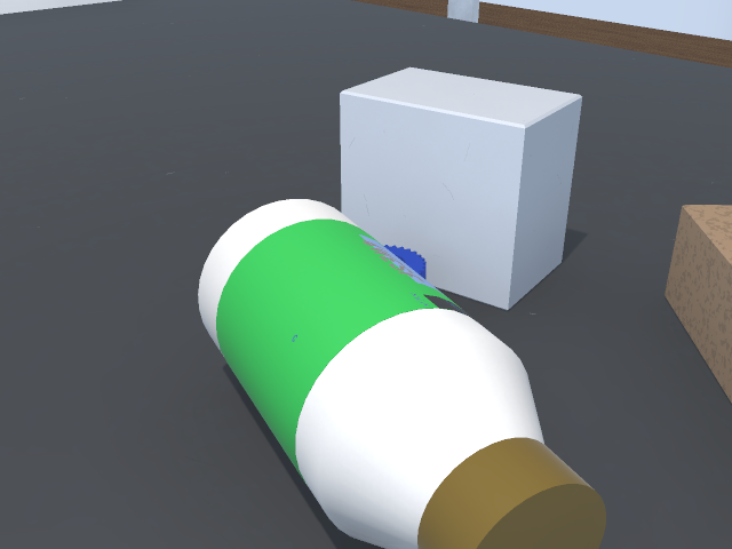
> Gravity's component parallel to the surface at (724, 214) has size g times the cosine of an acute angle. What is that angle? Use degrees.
Roughly 90°.
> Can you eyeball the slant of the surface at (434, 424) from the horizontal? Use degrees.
Roughly 38°.
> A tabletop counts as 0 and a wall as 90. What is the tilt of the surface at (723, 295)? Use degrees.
Roughly 90°.
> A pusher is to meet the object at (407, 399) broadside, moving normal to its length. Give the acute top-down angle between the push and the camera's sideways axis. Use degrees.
Roughly 27°.
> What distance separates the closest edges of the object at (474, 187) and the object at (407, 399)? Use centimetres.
Roughly 4cm.
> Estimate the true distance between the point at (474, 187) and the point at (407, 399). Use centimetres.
Roughly 12cm.
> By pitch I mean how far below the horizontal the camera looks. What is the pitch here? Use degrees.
Roughly 28°.
